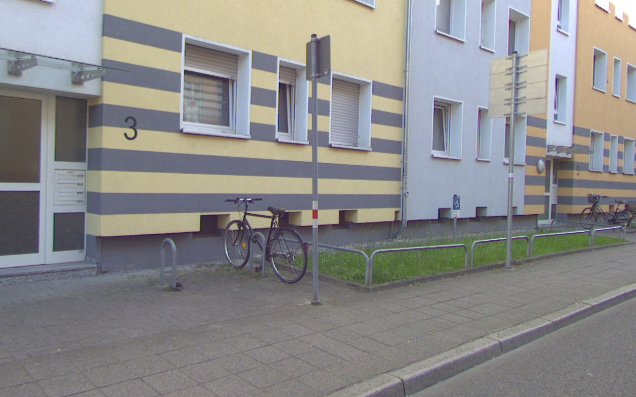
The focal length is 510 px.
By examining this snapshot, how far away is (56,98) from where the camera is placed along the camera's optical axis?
6.14 m

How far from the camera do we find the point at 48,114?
20.1 ft

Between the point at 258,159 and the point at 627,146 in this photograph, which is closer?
the point at 258,159

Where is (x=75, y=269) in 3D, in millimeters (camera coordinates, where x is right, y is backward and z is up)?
(-3032, -6071, -856)

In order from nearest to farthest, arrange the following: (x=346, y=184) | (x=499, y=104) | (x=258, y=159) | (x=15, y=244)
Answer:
(x=15, y=244)
(x=258, y=159)
(x=499, y=104)
(x=346, y=184)

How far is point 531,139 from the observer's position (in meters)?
15.1

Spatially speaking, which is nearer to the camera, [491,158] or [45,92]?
[45,92]

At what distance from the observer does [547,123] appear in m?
15.9

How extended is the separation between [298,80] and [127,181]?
12.7ft

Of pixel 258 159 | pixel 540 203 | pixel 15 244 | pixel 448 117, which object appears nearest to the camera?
pixel 15 244

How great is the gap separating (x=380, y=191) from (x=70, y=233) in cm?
620

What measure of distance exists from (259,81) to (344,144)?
228 cm

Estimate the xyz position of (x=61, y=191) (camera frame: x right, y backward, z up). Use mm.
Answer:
(-3343, -6280, 91)

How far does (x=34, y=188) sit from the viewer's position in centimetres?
591

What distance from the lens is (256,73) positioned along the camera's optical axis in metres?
8.06

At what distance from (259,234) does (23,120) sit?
13.4 feet

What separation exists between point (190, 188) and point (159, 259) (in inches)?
42.6

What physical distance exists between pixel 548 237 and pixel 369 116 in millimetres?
5567

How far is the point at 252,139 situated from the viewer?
8081 millimetres

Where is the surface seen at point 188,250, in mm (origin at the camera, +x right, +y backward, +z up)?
(-1947, -7438, -758)

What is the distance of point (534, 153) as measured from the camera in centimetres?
1540

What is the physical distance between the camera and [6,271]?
5528 millimetres

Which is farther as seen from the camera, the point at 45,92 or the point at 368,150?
the point at 368,150
